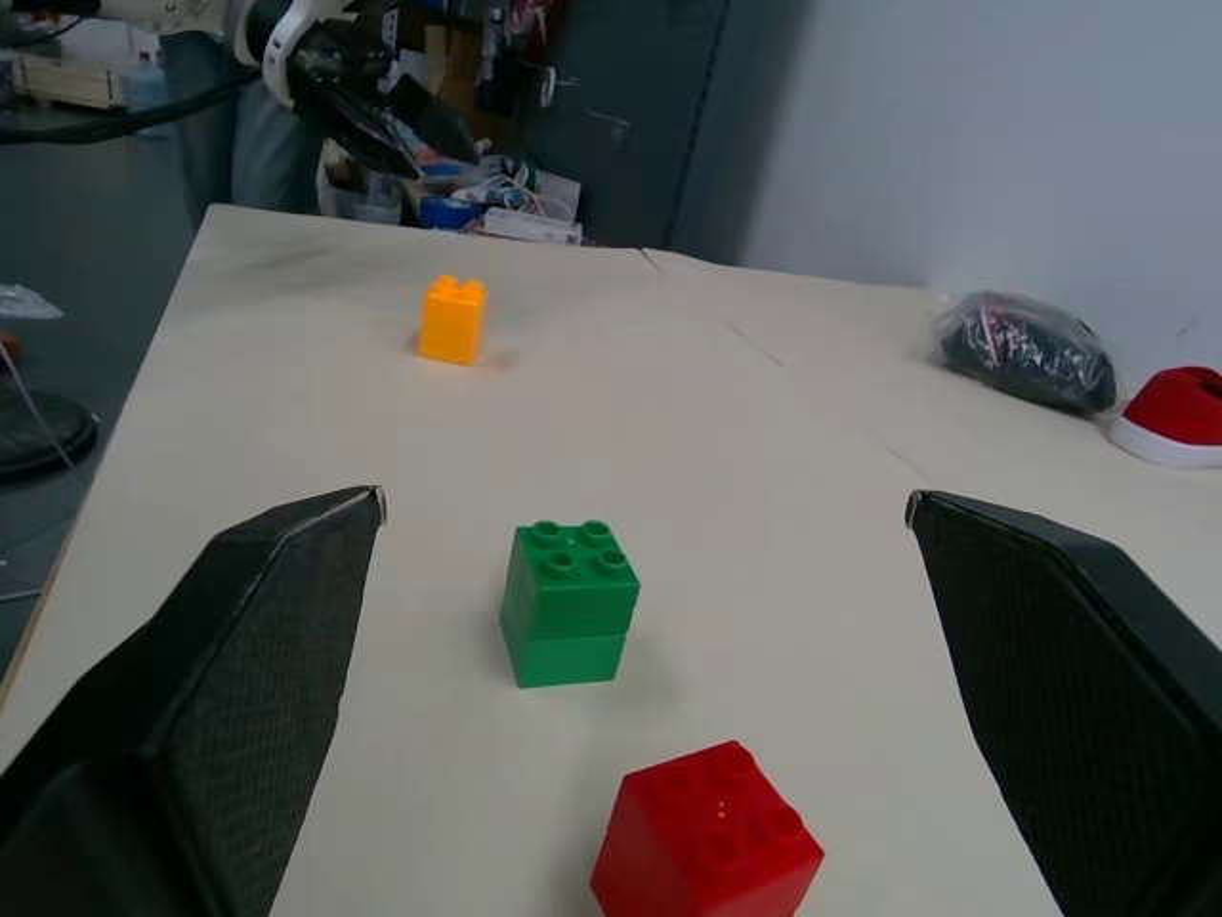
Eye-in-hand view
Grasp planning: width of the orange-yellow cube? Don't use digits. -> Three centimetres
